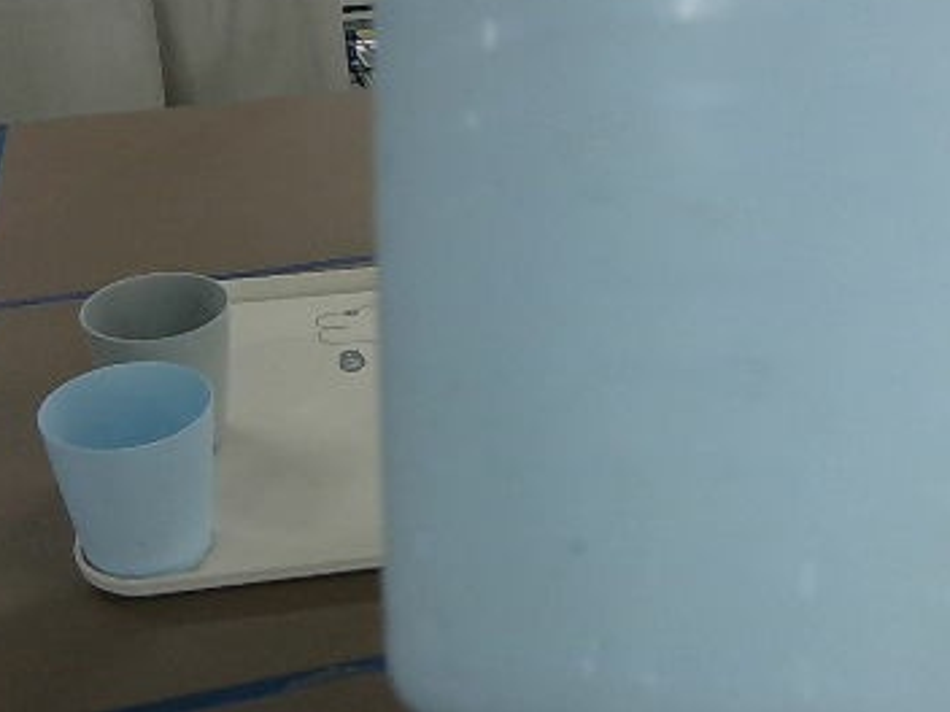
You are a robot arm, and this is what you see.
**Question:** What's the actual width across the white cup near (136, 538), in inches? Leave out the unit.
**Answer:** 2.7

